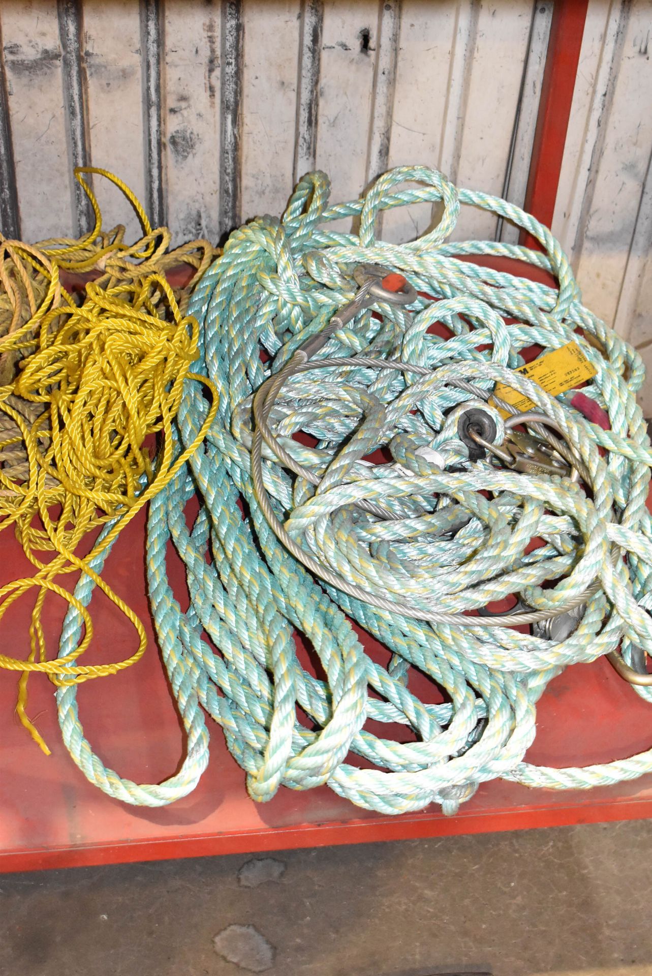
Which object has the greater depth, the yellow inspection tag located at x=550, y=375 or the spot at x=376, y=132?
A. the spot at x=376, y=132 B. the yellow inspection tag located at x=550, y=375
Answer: A
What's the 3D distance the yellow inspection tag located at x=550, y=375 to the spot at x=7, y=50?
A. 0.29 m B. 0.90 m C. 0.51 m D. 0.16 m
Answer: B
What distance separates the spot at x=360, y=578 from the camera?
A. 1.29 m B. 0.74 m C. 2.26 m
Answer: A
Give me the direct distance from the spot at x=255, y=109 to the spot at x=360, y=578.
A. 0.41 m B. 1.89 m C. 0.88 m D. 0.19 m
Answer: C
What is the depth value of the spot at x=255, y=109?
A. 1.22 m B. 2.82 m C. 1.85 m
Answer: C
